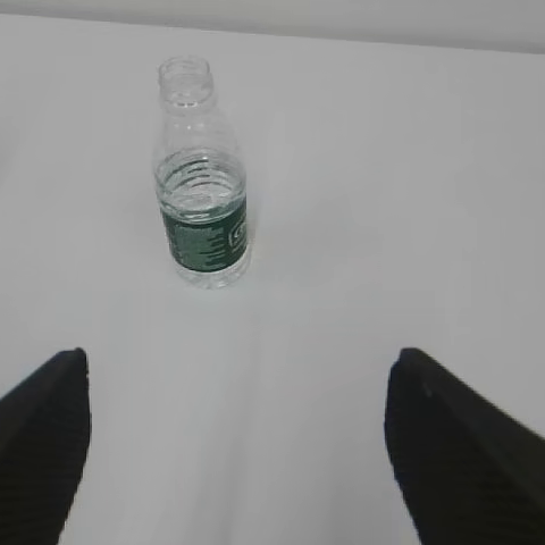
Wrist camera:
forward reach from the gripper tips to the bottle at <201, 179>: 23.4 cm.
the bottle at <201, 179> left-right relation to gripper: Left.
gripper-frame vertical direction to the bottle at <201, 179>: Down.
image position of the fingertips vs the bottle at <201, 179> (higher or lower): Lower.
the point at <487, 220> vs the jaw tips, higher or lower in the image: Higher.
